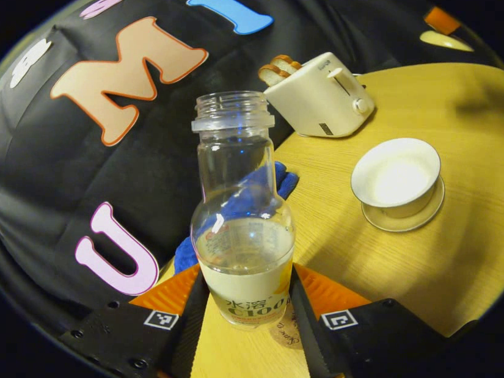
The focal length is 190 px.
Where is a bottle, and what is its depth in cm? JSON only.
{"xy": [241, 220], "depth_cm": 8.7}
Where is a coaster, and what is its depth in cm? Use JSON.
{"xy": [395, 225], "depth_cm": 13.6}
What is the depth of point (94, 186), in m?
0.391
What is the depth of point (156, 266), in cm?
45.7
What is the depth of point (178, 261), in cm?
36.2
